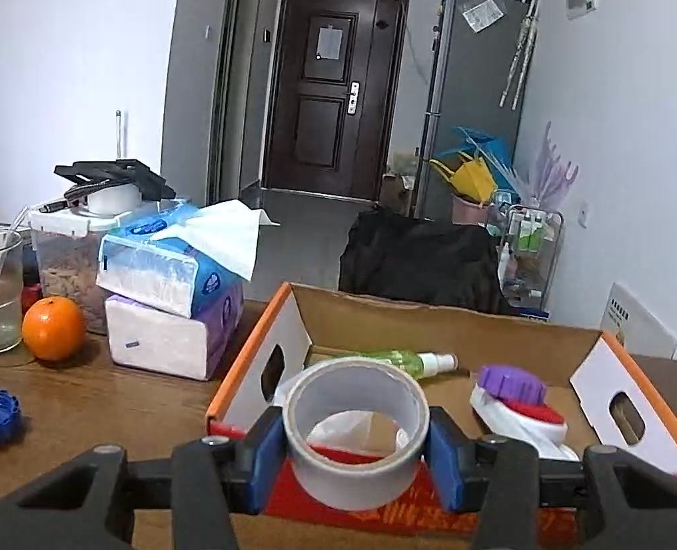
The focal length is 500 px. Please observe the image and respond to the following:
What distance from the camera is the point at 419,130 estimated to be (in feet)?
14.89

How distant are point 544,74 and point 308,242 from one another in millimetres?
1869

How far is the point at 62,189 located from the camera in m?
2.66

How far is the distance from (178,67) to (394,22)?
247.7cm

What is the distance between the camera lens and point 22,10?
2.29 metres

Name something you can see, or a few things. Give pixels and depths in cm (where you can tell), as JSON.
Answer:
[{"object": "purple cap", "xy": [507, 383], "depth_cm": 34.0}, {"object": "red cardboard box", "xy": [637, 426], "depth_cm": 35.3}, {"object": "green spray bottle", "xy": [400, 363]}]

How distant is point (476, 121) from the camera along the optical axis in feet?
9.31

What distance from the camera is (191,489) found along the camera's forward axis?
8.1 cm

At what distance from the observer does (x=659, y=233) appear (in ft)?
3.92

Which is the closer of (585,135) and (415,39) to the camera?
(585,135)

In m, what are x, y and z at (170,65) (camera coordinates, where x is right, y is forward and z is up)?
(-0.925, 2.453, 1.153)

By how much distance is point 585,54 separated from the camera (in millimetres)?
1806

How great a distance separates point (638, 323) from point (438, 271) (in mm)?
639

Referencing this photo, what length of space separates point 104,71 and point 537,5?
2.55 metres

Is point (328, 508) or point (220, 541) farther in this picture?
point (328, 508)

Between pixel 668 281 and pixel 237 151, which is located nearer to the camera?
pixel 668 281

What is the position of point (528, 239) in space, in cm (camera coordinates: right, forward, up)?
(73.6, 184.4, 14.2)

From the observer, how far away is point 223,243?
441 mm
